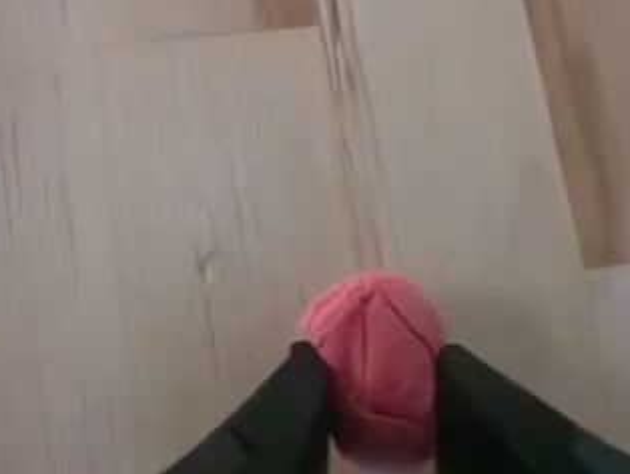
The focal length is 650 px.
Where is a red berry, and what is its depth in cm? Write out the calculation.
Location: (372, 364)
Edges: (354, 275), (415, 464)
Apparent span = sqrt((415 - 354)^2 + (464 - 275)^2) = 199 px
Actual span ≈ 3.1 cm
Depth = focal length * actual span / apparent span = 650 * 3.1 / 199 = 10.1 cm
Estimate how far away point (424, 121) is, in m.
0.129
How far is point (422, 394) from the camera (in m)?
0.098
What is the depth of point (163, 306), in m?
0.116
